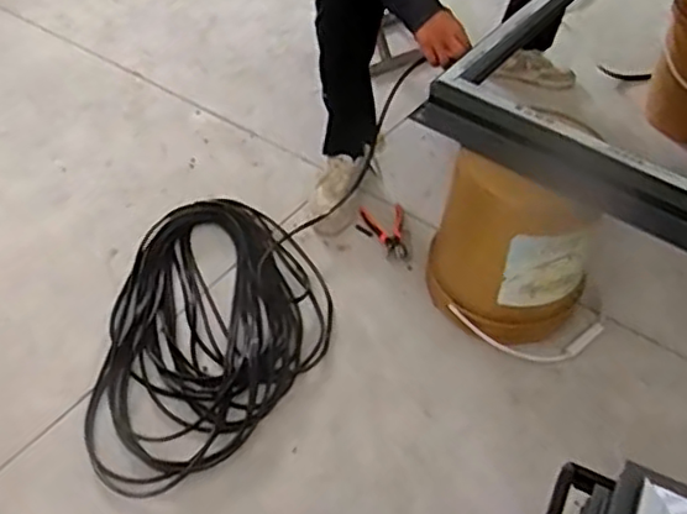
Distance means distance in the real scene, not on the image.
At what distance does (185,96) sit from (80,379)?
32.91 inches

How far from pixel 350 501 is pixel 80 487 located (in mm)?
449

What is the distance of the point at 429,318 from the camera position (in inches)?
57.44

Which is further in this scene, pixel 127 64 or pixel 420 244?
pixel 127 64

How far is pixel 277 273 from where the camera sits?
149.1 centimetres

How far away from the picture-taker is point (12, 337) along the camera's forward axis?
141.9 centimetres

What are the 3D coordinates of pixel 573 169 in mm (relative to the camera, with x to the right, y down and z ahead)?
(369, -140, 1171)

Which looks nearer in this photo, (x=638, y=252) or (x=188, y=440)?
(x=188, y=440)

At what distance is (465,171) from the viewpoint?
1.286m

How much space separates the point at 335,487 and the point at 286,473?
0.287 ft

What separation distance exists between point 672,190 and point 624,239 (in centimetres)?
51.3

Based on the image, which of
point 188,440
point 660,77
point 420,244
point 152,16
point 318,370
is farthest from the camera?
point 152,16

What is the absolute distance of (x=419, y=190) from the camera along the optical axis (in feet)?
5.650

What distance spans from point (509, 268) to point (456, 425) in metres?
0.304

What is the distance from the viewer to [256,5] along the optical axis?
7.258 feet

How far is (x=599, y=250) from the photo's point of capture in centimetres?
156.6

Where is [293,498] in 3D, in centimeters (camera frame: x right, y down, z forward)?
(-8.3, 40.2, 121.7)

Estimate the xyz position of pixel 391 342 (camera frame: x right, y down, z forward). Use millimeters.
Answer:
(93, 167, 1421)

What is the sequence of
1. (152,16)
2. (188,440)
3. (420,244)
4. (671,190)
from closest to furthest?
1. (671,190)
2. (188,440)
3. (420,244)
4. (152,16)

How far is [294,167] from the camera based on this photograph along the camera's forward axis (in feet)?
5.558

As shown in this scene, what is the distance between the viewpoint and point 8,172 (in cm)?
173.2

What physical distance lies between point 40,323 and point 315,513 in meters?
0.666
